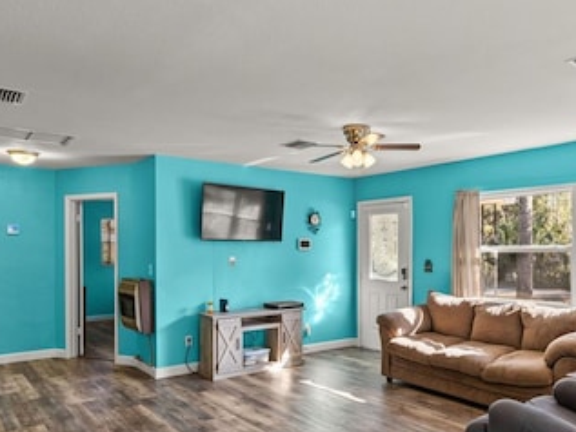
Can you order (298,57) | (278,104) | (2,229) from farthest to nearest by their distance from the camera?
1. (2,229)
2. (278,104)
3. (298,57)

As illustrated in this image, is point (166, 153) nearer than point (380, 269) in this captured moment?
Yes

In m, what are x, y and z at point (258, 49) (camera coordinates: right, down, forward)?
(-0.13, -0.88, 2.78)

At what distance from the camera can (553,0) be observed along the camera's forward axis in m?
2.07

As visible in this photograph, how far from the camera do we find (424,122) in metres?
4.12

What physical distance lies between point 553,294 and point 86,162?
5.64 metres

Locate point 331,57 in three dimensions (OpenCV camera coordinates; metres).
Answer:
(0.26, -0.88, 2.83)

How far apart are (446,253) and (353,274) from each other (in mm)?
1788

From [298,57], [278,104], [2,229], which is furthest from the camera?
[2,229]

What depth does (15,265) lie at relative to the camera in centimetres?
688

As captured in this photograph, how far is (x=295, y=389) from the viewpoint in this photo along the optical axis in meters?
5.19

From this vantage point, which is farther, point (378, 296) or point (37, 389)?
point (378, 296)

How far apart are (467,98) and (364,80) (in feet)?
2.76

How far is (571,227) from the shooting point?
4.76 m

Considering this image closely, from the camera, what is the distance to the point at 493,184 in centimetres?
553

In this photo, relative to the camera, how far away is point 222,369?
226 inches

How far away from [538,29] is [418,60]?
670mm

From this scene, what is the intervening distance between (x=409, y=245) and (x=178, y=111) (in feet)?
12.0

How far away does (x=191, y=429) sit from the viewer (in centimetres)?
416

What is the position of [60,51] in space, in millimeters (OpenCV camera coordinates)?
(-1181, -872, 2945)

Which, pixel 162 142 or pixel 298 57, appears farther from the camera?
pixel 162 142

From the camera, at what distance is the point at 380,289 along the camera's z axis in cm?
702

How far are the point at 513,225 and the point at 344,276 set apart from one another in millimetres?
2746
